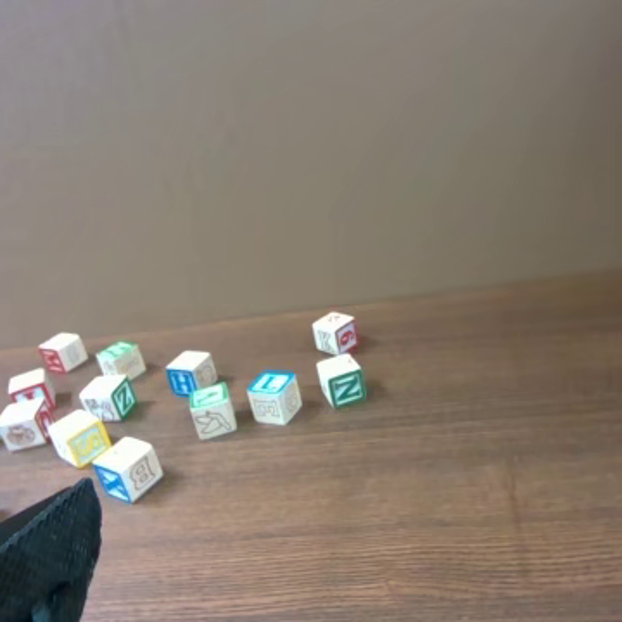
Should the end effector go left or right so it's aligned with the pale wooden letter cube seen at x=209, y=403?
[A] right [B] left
[B]
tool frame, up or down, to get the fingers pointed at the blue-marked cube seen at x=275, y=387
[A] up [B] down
[B]
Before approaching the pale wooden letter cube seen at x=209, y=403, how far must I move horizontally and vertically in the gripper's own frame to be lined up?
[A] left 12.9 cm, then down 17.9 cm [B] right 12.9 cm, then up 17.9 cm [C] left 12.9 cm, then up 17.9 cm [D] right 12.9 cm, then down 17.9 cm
[A]
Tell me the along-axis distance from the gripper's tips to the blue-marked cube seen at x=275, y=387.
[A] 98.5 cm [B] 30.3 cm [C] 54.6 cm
[B]
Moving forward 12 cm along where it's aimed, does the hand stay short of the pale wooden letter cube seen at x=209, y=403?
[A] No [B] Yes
[B]
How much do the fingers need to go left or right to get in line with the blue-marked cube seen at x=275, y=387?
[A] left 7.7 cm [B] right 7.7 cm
[A]
